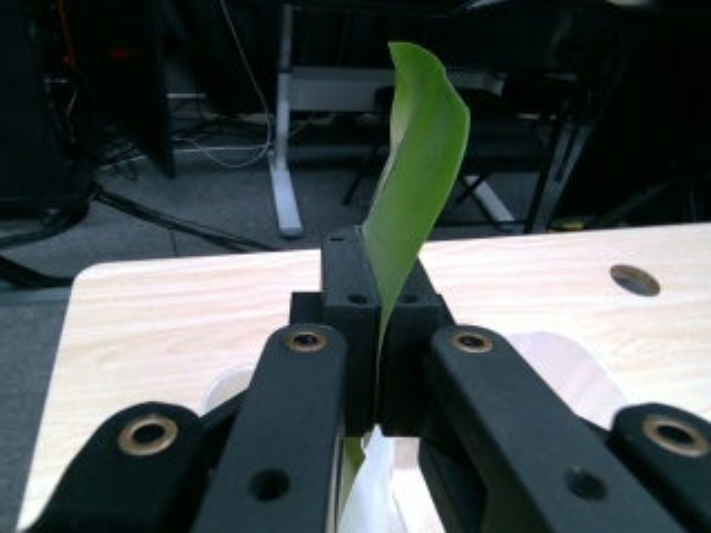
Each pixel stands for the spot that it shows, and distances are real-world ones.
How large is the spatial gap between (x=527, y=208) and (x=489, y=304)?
136.4 centimetres

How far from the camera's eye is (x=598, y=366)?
0.297 metres

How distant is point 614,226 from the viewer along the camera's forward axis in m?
1.416

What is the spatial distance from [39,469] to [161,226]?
1.268 m

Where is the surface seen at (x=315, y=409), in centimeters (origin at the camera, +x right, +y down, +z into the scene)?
(-0.5, 1.8, 6.1)

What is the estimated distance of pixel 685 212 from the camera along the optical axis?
142.3 centimetres

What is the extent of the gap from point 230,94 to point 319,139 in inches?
15.85

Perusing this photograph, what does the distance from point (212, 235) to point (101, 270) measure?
1043 mm

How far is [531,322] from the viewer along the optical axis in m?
0.450

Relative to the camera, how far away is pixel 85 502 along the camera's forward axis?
0.158ft

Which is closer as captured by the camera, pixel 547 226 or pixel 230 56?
pixel 547 226

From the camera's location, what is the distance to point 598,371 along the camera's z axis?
297 millimetres

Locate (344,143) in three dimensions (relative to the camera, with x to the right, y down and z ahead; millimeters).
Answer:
(-49, -505, 2000)

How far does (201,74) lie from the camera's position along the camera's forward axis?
6.109 feet

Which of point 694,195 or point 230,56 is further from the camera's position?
point 230,56

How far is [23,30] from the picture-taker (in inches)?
41.75

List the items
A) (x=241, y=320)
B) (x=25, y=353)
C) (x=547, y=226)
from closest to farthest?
(x=241, y=320)
(x=25, y=353)
(x=547, y=226)

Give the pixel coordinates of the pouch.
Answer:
(417, 157)
